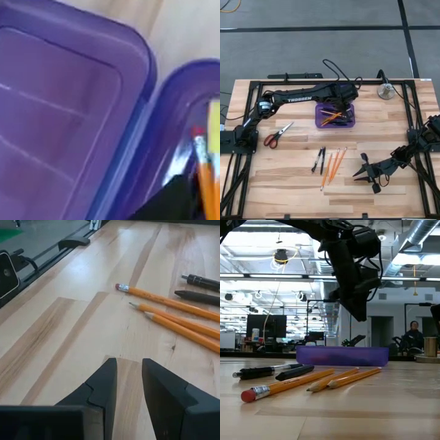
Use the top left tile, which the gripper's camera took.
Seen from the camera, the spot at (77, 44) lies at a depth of 9.1 inches.
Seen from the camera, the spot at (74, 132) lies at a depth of 9.2 inches.
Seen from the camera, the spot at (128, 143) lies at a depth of 8.0 inches.
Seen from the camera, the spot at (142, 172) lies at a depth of 8.1 inches.
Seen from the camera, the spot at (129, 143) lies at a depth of 8.0 inches.
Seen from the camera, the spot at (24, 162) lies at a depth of 9.5 inches.
